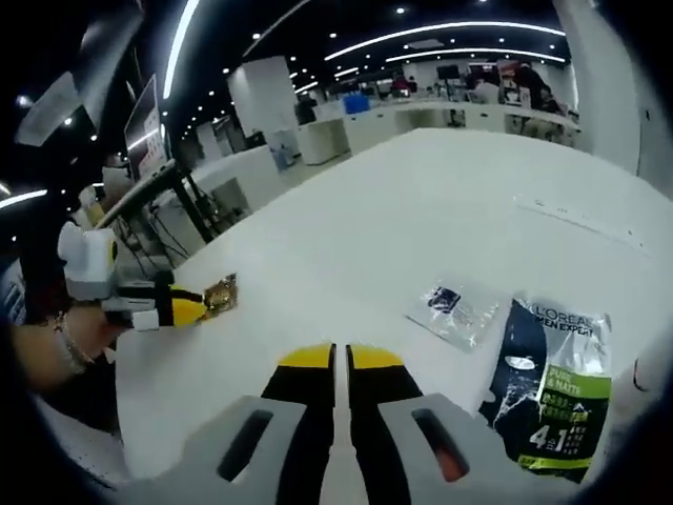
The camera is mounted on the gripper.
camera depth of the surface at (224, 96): 376.9 centimeters.
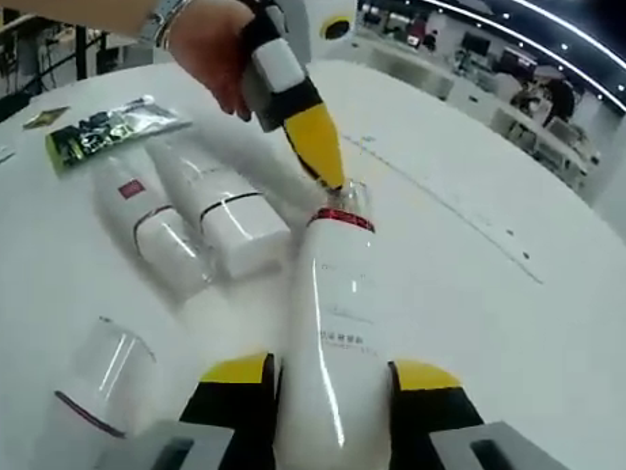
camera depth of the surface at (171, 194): 17.1 centimeters.
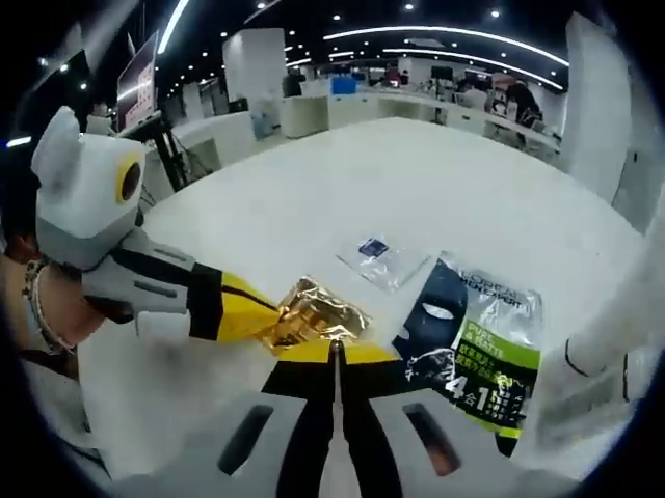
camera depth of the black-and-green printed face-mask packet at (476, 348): 12.1 centimeters.
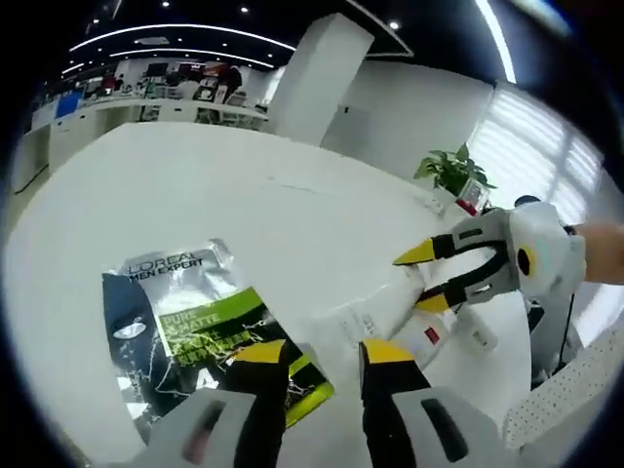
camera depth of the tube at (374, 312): 17.6 centimeters.
